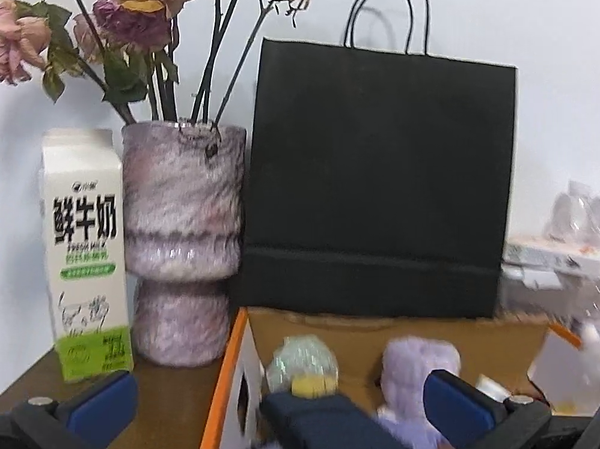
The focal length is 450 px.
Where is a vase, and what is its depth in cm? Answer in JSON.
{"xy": [181, 170], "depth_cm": 38.1}
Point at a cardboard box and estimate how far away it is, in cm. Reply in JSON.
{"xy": [501, 352], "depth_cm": 41.5}
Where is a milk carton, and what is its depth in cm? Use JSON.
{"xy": [80, 162], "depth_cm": 35.8}
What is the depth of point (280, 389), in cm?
34.2
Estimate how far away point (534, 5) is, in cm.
44.5
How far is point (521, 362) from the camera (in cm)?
41.8
